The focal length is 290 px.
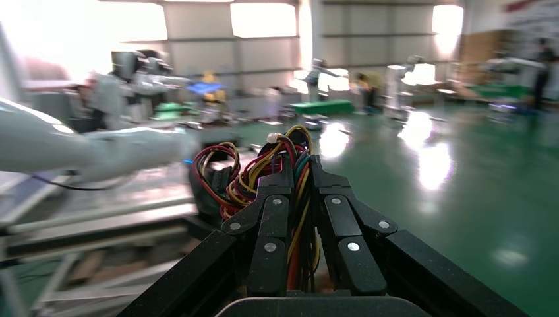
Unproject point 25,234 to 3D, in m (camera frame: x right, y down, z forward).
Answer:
(-0.943, 0.266, 1.048)

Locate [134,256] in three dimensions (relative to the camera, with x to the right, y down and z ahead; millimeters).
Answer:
(-800, 514, 1549)

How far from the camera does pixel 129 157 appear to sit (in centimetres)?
60.2

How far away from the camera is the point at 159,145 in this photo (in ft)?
2.07

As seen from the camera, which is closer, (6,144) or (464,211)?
(6,144)

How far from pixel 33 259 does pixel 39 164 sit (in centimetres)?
78.9

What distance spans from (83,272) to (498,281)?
2.46 metres

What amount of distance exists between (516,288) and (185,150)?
218.4cm

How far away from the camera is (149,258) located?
1.52 m

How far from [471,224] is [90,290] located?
9.058 ft

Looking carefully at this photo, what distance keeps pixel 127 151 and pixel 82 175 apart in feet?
0.31

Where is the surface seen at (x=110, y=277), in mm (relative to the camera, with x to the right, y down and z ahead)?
(-838, 567, 1394)

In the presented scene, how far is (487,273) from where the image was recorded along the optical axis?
1.92 meters

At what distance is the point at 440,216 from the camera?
8.581ft

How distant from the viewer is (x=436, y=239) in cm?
230.6

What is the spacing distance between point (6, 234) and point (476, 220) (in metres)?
3.08

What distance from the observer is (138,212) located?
1.17 metres

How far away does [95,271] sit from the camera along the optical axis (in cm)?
144.8

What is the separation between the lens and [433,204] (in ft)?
9.28
